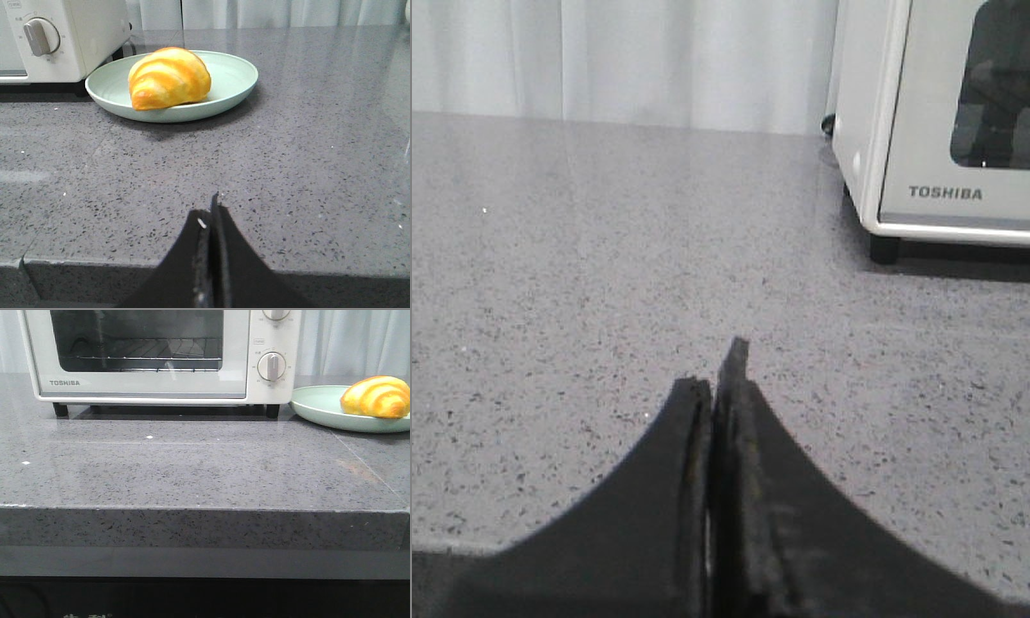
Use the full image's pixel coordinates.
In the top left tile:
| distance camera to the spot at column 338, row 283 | 17.1cm |
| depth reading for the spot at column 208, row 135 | 30.0cm |
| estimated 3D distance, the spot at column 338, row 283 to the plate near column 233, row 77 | 28.2cm |
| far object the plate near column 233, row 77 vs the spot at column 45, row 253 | The plate near column 233, row 77 |
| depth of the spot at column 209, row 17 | 69.9cm |
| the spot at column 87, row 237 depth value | 19.6cm |
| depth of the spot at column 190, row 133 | 30.4cm |
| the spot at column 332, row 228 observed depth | 19.5cm |
